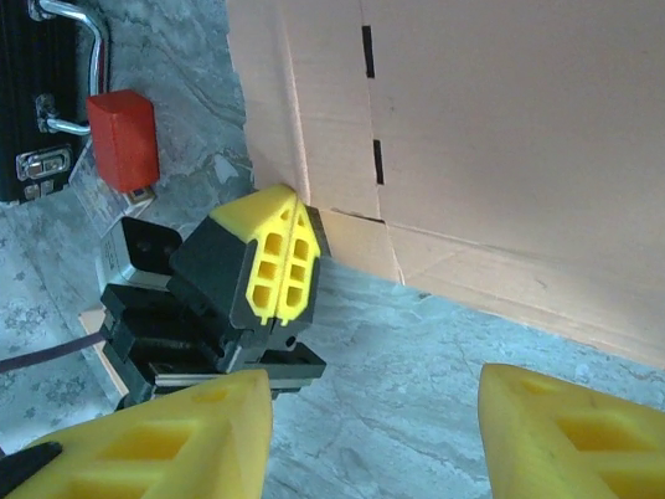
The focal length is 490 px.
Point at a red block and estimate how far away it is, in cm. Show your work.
Position in the image: (122, 113)
Endpoints: (117, 91), (133, 190)
Span in pixels = √((133 - 117)² + (190 - 91)²) = 100 px
True span ≈ 6.6 cm
Distance from the camera = focal length · true span / span in pixels = 490 · 6.6 / 100 = 32.3 cm
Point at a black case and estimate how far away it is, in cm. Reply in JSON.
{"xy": [22, 56], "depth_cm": 31.4}
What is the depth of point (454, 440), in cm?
25.8
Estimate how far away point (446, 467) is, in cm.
27.2
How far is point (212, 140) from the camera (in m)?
0.29
